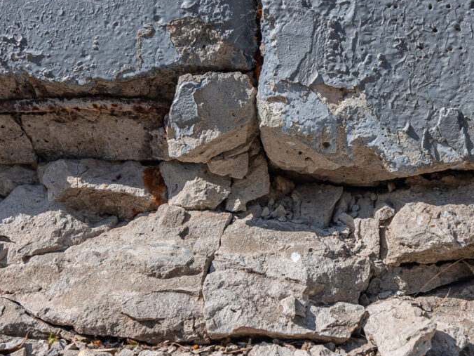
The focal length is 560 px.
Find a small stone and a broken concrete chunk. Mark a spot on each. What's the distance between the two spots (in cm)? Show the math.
Small stone: at (101, 187), depth ≈ 40.5 cm
Broken concrete chunk: at (123, 279), depth ≈ 38.0 cm
Offset in the image plane ≈ 6.6 cm
Depth offset = 40.5 - 38.0 = 2.5 cm
Straight-line distance = sqrt(offset in the image plane^2 + depth offset^2) = sqrt(6.6^2 + 2.5^2) = 7.1 cm
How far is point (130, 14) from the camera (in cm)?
38.2
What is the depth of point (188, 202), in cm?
40.3
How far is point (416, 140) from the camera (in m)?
0.38
